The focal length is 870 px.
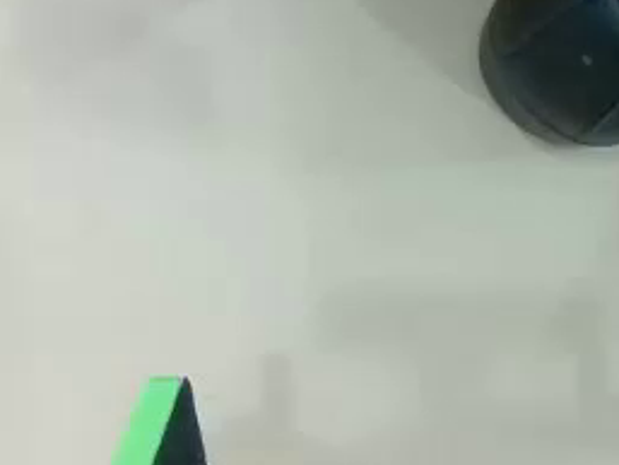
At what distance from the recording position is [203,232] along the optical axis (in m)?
0.264

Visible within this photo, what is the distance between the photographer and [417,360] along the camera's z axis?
0.864ft

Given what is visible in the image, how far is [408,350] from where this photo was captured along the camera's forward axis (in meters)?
0.263

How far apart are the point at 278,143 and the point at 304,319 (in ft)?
0.175

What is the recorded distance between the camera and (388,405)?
26.2 centimetres

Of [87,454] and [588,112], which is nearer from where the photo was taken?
[588,112]

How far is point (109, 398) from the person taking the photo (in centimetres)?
26.0

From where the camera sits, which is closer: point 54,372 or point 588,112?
point 588,112

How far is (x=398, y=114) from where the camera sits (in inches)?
10.49

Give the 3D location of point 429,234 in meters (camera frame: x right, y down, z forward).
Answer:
(0.036, 0.001, 0.265)

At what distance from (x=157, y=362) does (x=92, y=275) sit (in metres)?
0.032

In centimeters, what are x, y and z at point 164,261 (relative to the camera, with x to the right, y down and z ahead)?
(-4.4, 0.9, 26.3)

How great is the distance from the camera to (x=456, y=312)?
26.4 cm

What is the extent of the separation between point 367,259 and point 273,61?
0.219ft

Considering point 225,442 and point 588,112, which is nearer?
point 588,112

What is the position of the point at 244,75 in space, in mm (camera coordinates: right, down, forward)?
(-20, -47, 266)

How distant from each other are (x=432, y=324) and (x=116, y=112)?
11.6 centimetres

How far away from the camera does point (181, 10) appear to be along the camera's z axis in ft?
0.873

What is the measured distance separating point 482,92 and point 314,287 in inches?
3.14

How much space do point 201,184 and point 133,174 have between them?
0.021 m

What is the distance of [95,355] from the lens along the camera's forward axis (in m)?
0.261
